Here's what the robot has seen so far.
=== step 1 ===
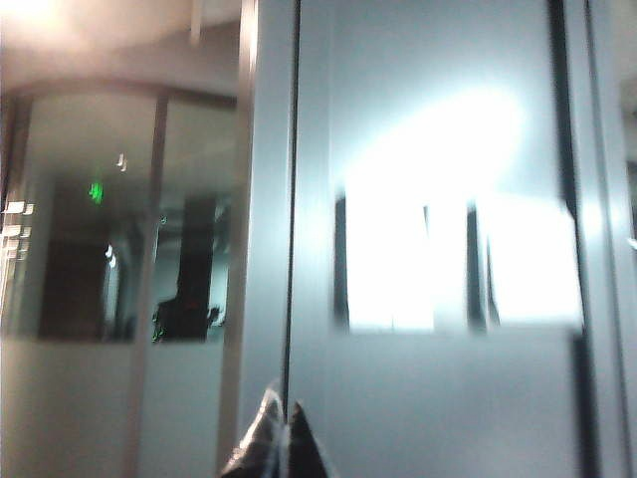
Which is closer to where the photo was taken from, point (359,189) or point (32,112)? point (359,189)
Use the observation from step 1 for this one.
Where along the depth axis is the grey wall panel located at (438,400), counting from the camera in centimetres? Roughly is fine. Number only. 32
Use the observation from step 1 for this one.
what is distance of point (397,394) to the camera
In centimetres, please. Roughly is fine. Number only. 31
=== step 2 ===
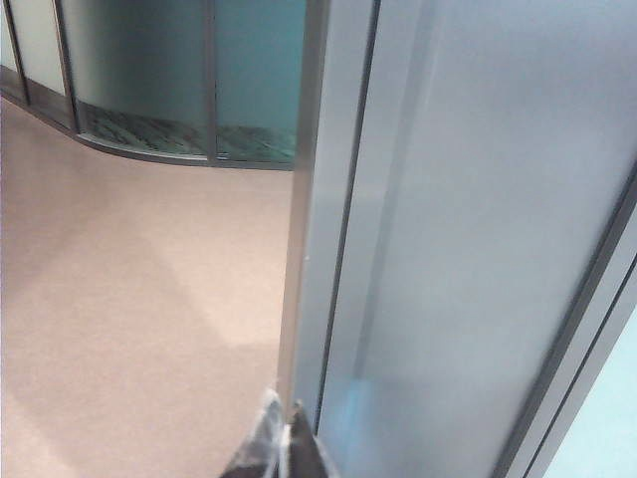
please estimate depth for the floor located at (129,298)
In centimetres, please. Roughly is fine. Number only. 164
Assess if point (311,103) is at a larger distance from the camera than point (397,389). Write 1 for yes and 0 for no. 0
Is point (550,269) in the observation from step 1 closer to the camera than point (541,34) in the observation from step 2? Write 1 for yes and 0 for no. 0
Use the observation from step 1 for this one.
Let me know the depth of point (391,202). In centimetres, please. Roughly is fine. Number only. 32
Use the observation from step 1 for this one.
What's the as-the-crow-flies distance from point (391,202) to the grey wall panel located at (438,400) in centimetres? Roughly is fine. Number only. 14
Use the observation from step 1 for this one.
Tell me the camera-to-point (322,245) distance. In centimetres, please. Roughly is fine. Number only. 28
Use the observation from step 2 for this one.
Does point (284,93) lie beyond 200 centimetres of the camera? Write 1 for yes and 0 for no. 1
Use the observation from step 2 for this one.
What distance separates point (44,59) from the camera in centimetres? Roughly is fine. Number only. 287
